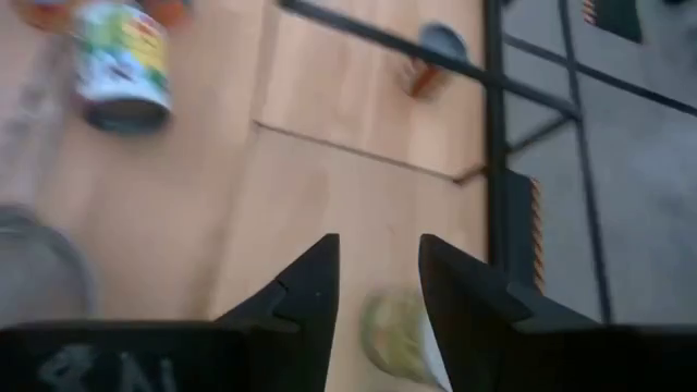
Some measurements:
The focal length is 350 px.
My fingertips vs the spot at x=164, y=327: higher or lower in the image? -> higher
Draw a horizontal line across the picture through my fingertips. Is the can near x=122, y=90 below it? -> no
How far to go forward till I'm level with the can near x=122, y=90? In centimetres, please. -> ~17.2 cm
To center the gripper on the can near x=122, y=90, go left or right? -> left
